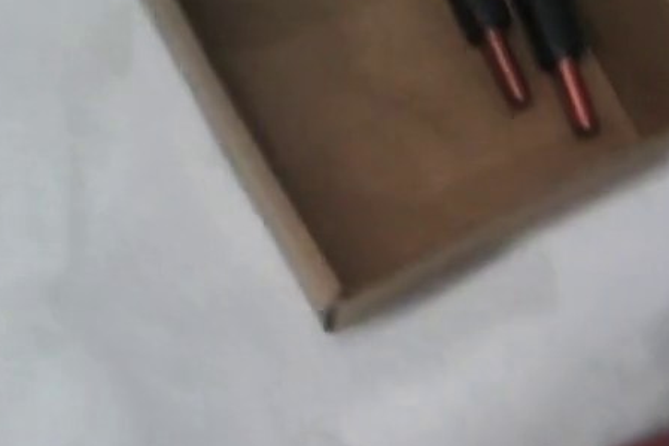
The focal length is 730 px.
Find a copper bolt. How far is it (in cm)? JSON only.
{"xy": [496, 49], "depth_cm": 24.9}
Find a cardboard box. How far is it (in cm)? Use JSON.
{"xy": [371, 139], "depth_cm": 24.4}
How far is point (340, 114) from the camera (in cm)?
24.4
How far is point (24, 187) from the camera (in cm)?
22.5
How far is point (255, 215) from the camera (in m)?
0.24
